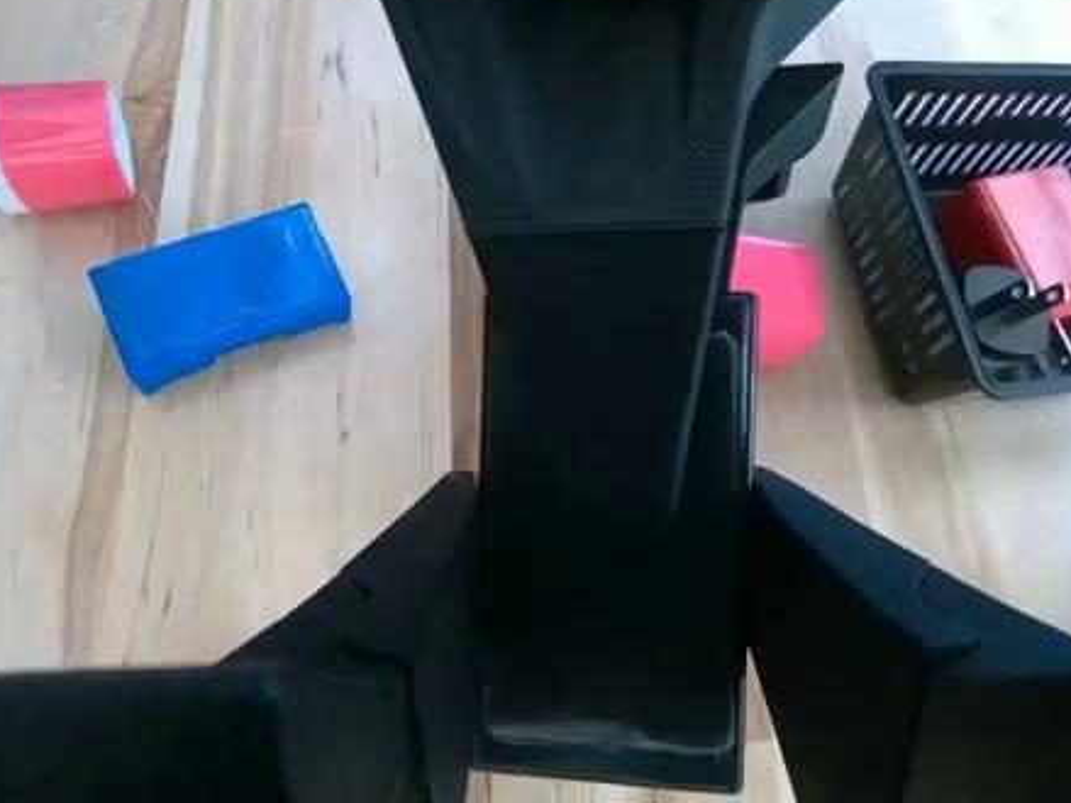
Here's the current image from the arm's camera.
Prompt: Reading the picture like a line of English text, which of the red plug block located at (1016, 220) or the blue rectangular block located at (235, 286) would you reach first?
Response: the blue rectangular block

Prompt: Would the red plug block located at (1016, 220) have to move leftward in the picture to reach its centre?
Response: yes

